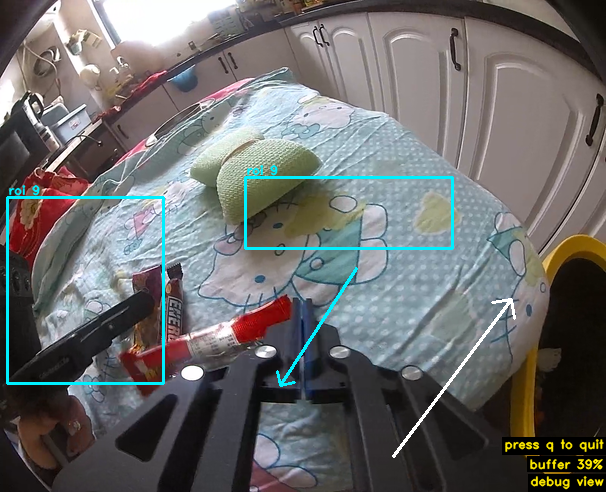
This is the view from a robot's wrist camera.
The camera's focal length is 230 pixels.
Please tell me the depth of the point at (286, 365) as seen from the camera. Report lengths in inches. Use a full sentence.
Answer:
The distance from the camera to the point at (286, 365) is 3.0 in.
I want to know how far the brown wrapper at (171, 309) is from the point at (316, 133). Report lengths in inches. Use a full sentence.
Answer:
From the brown wrapper at (171, 309) to the point at (316, 133) it is 8.2 in.
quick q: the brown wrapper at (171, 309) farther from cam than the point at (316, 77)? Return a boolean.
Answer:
False
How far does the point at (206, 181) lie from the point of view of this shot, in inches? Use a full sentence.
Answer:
As far as I can tell, the point at (206, 181) is 8.1 in from the camera.
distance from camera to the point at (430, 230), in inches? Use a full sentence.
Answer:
The point at (430, 230) appears at a camera distance of 5.1 in.
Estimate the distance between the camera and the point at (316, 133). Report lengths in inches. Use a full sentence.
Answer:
The point at (316, 133) is at a depth of 8.7 in.
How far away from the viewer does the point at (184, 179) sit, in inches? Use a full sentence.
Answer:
Along the camera's viewing axis, the point at (184, 179) is 9.9 in out.
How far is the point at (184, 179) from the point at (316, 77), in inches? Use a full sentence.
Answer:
The point at (184, 179) and the point at (316, 77) are 51.8 in apart.
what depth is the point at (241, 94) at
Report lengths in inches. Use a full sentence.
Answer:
Seen from the camera, the point at (241, 94) lies at a depth of 13.7 in.
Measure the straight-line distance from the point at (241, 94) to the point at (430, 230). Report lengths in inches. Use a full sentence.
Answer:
Taking depth into account, the point at (241, 94) and the point at (430, 230) are 15.6 in apart.
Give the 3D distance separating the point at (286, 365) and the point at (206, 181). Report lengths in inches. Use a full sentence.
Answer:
The segment joining the point at (286, 365) and the point at (206, 181) has a length of 7.4 in.
